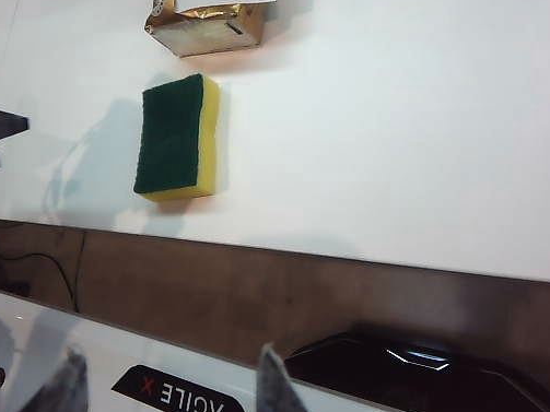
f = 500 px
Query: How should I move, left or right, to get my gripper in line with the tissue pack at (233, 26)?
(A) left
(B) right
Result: (B)
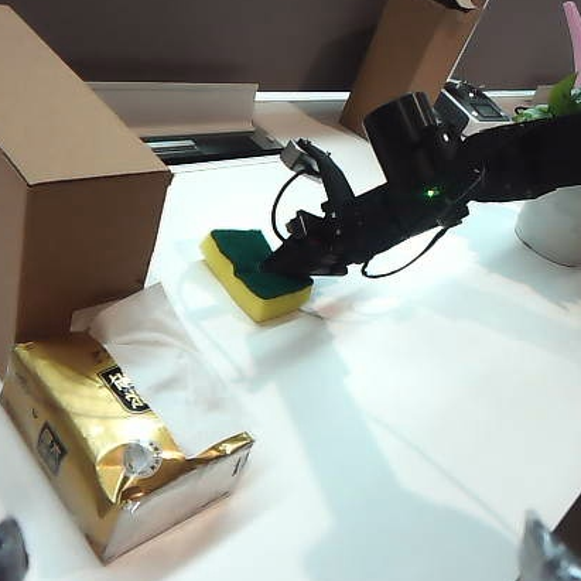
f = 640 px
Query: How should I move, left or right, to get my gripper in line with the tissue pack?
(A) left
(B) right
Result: (A)
